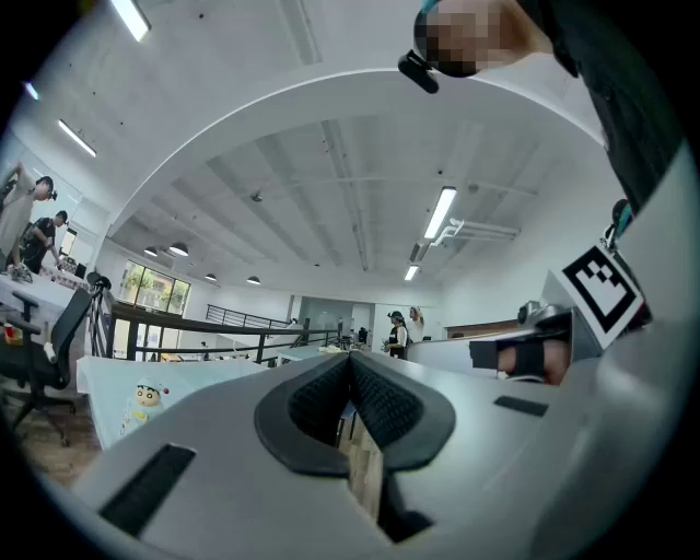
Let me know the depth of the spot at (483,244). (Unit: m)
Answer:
The estimated depth of the spot at (483,244) from the camera is 3.278 m.
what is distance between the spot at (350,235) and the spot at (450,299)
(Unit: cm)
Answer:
The direct distance between the spot at (350,235) and the spot at (450,299) works out to 389.9 cm.
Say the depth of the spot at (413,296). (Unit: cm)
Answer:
The camera is separated from the spot at (413,296) by 582.1 cm.
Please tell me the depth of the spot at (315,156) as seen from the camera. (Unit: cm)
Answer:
The spot at (315,156) has a depth from the camera of 225.9 cm.
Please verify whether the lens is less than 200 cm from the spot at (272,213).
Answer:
No
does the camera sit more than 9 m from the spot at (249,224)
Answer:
No
